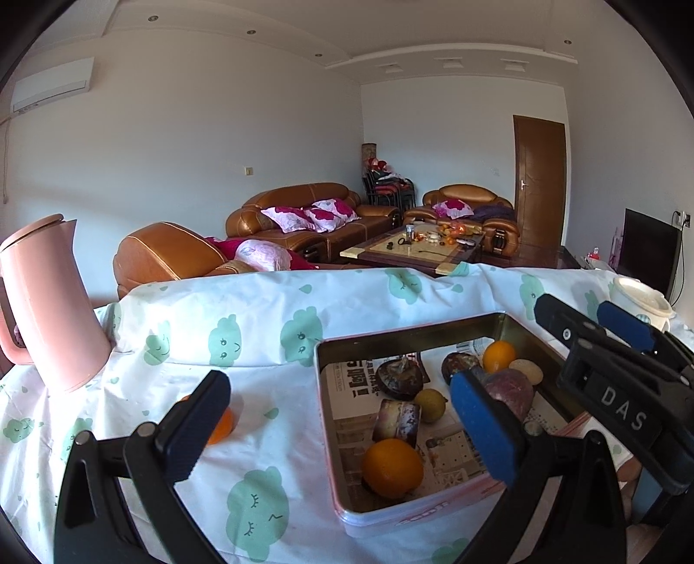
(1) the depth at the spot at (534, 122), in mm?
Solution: roughly 2551 mm
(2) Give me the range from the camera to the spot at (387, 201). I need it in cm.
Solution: roughly 388.1 cm
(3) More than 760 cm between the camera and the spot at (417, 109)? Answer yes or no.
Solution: no
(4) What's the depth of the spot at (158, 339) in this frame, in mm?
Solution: roughly 280 mm
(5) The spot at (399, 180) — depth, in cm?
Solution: roughly 376.7 cm
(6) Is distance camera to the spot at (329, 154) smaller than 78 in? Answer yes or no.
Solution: no
